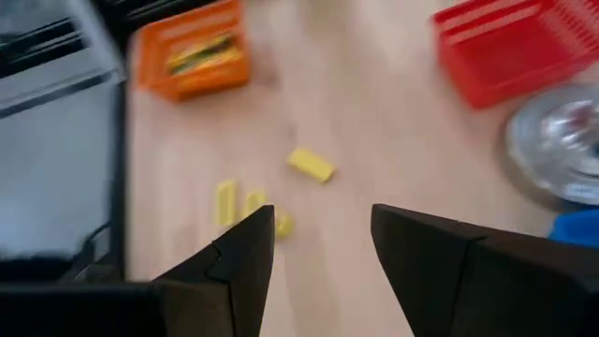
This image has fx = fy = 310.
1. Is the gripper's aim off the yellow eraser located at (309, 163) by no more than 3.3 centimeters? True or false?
False
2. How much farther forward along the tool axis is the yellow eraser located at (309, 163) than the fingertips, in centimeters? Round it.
About 24 centimeters
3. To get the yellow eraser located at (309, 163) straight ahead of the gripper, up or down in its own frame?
Down
